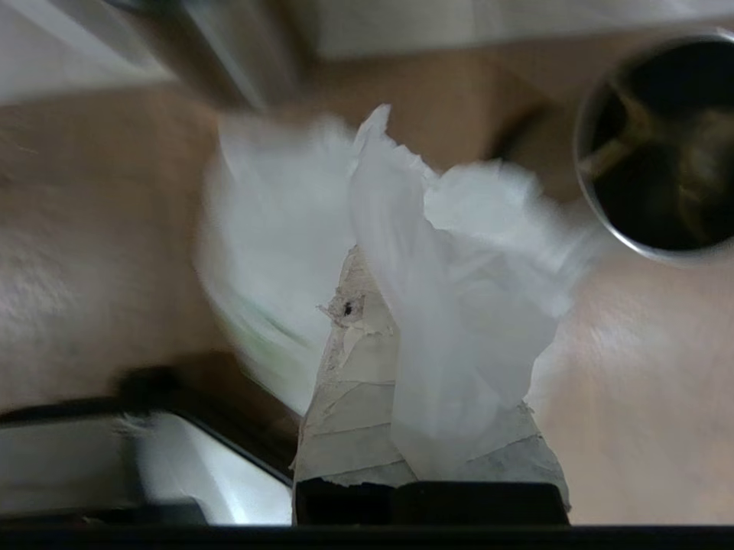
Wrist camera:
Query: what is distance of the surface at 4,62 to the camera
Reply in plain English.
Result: In camera coordinates, the surface at 4,62 has a depth of 0.720 meters.
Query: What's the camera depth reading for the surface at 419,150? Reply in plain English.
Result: In this image, the depth of the surface at 419,150 is roughly 0.731 meters.
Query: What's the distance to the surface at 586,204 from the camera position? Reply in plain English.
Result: The depth at the surface at 586,204 is 0.446 meters.
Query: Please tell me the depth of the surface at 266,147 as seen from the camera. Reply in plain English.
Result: The surface at 266,147 lies at roughly 0.726 meters from the camera.
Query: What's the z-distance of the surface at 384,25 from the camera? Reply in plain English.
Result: The distance from the camera to the surface at 384,25 comes out to 0.720 meters.
